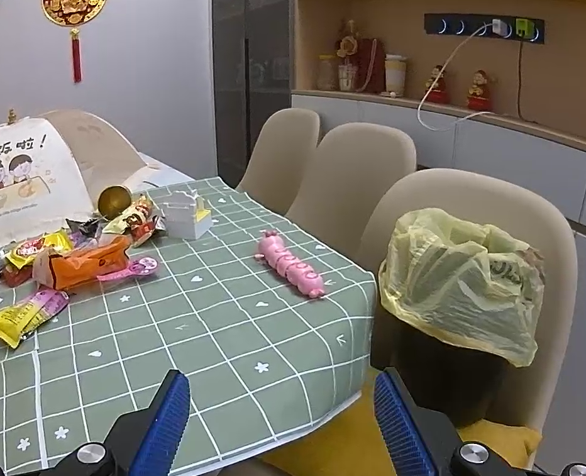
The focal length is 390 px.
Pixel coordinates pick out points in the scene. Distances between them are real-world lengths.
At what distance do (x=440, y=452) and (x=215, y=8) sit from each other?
2.465 metres

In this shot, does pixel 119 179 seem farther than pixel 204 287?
Yes

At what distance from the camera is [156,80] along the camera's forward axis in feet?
6.822

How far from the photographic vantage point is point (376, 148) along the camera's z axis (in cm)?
112.2

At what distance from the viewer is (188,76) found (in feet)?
7.143

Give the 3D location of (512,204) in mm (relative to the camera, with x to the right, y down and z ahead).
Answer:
(365, -65, 576)

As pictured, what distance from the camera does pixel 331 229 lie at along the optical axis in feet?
4.144

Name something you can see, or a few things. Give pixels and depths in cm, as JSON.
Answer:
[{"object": "yellow cushion", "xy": [361, 468], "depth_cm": 48.9}]

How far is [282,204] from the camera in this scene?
1628mm

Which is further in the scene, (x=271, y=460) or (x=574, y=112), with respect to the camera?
(x=574, y=112)

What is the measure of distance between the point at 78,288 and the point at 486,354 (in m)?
0.561

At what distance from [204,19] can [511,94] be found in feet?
5.946

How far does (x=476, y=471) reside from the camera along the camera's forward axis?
0.064 meters

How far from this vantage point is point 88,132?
95.8 centimetres

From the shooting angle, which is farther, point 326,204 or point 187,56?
point 187,56

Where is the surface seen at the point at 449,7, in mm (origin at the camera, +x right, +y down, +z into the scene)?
(581, -876, 1187)

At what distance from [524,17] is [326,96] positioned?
0.825 meters

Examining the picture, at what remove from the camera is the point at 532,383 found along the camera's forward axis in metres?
0.503
